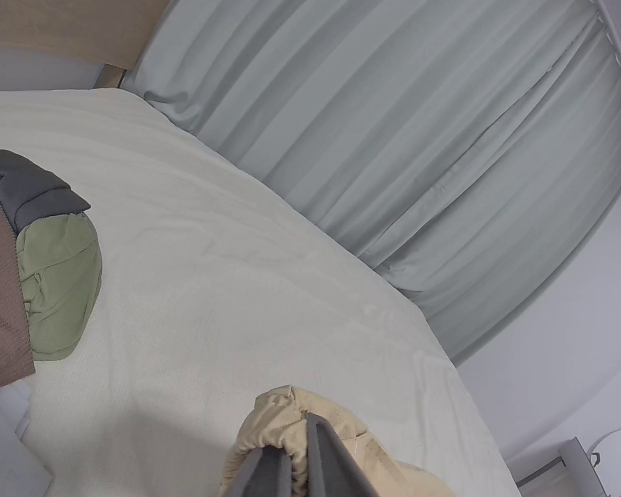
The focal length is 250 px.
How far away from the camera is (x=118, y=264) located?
24.6 centimetres

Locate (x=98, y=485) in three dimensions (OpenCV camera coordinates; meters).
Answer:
(-0.140, 0.151, 0.086)

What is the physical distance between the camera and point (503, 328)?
1.630 metres

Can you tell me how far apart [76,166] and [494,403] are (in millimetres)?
2349

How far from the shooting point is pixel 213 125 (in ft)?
3.190

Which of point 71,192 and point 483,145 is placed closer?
point 71,192

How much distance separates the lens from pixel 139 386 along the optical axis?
165mm

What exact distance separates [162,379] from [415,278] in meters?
1.421

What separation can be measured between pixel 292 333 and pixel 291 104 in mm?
925

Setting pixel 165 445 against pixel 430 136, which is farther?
pixel 430 136

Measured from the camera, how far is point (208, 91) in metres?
0.913

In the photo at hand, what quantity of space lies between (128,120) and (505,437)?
2538 mm

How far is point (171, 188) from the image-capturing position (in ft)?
1.542

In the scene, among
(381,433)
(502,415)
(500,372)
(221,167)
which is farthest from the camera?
(500,372)

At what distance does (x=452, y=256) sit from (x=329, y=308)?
1125mm

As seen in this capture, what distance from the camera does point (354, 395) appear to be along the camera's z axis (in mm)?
360

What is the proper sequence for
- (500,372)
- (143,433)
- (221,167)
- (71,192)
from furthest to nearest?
(500,372) > (221,167) > (71,192) > (143,433)

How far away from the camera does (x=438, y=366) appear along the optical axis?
2.843 feet

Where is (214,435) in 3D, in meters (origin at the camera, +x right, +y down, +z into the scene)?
(-0.084, 0.164, 0.176)

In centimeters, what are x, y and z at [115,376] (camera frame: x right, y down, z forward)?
(-16.2, 10.1, 15.6)

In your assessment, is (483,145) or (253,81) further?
(483,145)

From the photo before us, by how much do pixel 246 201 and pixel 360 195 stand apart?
646 mm

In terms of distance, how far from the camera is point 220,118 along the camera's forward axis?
0.964 meters
